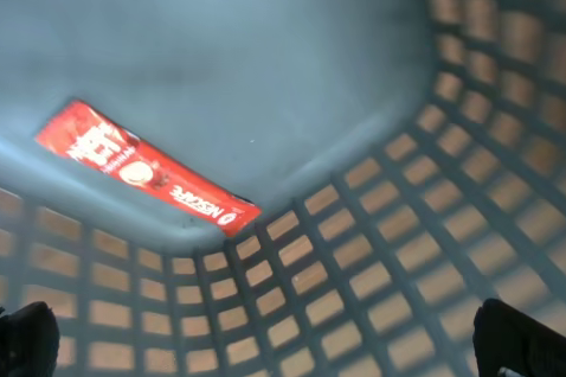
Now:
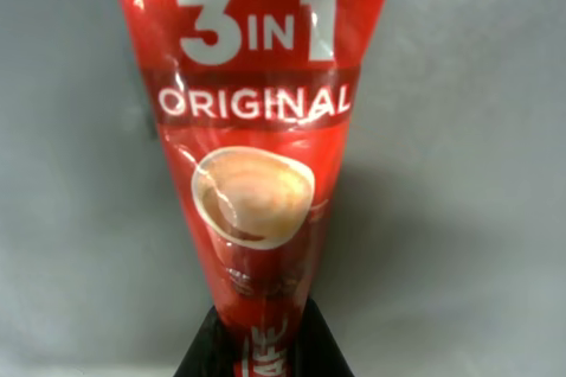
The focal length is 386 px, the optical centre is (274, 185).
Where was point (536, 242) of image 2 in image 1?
[296, 40]
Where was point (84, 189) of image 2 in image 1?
[106, 21]
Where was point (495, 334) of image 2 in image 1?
[294, 94]
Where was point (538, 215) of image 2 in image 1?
[293, 26]
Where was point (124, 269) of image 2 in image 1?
[124, 64]
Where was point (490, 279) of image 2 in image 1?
[283, 61]
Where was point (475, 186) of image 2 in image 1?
[266, 13]
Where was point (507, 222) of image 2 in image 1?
[282, 30]
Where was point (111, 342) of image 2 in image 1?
[117, 111]
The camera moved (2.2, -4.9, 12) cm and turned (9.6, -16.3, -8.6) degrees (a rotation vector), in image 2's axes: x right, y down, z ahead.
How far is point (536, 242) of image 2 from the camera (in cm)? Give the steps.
In image 1: (296, 40)
Lens distortion: small
With the camera's turn undone = (296, 40) rotated by (-9.6, 16.3, 8.6) degrees = (425, 117)
Parallax in y = 117 - 242 = -125 px
Pixels from centre = 117 - 185 = -68 px
Depth = (focal length × move down - pixels from centre × move ahead) / parallax = (386 × (-4.9) - (-68) × 12) / (-125) = (-1891.4 - (-816)) / (-125) = -1075.4 / (-125) = 8.6 cm
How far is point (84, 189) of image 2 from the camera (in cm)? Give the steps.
In image 1: (106, 21)
Lens distortion: small
With the camera's turn undone = (106, 21) rotated by (-9.6, 16.3, 8.6) degrees = (249, 89)
Parallax in x = 249 - 84 = 165 px
Pixels from centre = 249 - 274 = -25 px
Depth = (focal length × move right - pixels from centre × move ahead) / parallax = (386 × 2.2 - (-25) × 12) / 165 = (849.2 - (-300)) / 165 = 1149.2 / 165 = 7.0 cm
